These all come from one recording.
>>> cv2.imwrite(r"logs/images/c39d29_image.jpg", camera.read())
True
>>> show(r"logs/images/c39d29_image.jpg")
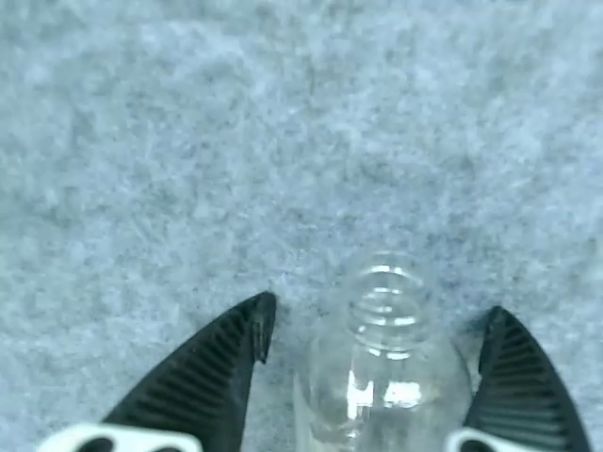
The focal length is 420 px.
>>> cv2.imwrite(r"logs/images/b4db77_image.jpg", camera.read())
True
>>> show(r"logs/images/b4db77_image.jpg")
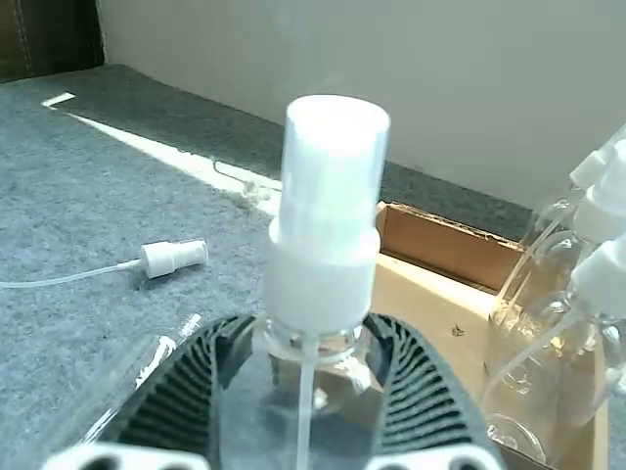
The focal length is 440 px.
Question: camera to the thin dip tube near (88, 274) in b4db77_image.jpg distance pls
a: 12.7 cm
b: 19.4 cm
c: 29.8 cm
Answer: c

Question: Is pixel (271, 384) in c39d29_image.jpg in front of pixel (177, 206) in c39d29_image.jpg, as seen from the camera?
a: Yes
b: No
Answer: b

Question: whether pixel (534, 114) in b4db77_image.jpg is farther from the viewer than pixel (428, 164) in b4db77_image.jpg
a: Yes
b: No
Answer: b

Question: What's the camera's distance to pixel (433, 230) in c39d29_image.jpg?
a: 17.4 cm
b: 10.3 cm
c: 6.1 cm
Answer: b

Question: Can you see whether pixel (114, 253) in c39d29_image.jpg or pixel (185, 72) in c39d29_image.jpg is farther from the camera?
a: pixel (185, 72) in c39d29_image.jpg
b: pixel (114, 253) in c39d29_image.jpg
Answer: b

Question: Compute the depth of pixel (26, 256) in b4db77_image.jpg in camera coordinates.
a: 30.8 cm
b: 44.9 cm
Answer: a

